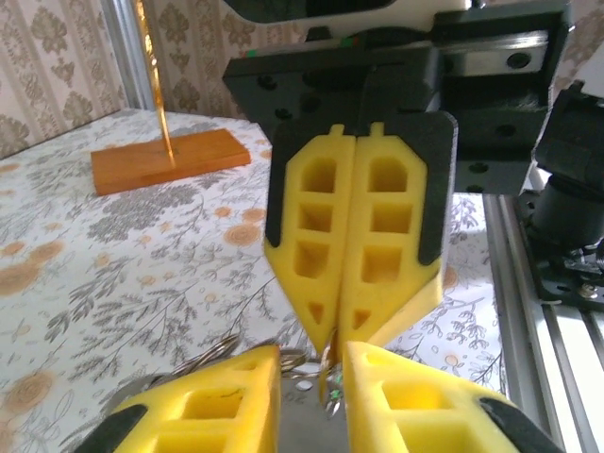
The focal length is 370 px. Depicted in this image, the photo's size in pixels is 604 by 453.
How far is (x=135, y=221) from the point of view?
1.395 feet

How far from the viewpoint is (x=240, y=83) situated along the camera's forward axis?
0.125 m

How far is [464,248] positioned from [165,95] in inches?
28.10

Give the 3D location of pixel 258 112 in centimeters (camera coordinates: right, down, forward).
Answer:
(-1.7, -4.2, 13.5)

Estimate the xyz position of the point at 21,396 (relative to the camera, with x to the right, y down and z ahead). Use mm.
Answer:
(-193, 115, 248)

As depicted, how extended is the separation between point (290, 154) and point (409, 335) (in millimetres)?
226

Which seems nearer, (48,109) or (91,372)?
(91,372)

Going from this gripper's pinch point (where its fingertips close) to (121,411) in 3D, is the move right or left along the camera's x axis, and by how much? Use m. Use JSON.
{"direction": "left", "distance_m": 0.034}

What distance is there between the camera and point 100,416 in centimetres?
23.5

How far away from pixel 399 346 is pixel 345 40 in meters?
0.227

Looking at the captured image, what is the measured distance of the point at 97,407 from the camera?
0.792ft

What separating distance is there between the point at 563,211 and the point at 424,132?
32.9 cm

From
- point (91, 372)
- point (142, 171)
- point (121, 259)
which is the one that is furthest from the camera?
point (142, 171)

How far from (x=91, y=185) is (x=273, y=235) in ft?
1.592

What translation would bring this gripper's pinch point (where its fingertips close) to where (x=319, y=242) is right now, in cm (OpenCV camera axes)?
(0.2, -3.0, 1.0)

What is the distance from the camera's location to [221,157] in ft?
1.746

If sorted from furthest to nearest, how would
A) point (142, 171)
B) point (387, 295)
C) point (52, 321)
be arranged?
point (142, 171)
point (52, 321)
point (387, 295)

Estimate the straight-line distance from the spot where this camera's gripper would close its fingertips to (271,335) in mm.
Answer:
205

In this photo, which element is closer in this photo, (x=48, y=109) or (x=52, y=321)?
(x=52, y=321)

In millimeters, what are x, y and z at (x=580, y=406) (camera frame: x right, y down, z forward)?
(183, 119, 242)

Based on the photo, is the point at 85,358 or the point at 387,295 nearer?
the point at 387,295

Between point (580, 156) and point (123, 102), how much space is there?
82.7 centimetres

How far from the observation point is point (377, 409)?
0.206 ft

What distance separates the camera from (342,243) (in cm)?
10.2

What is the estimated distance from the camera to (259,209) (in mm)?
444

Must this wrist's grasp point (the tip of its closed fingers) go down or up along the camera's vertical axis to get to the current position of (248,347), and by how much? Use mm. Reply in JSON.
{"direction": "down", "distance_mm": 58}

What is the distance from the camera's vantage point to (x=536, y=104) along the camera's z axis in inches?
4.39
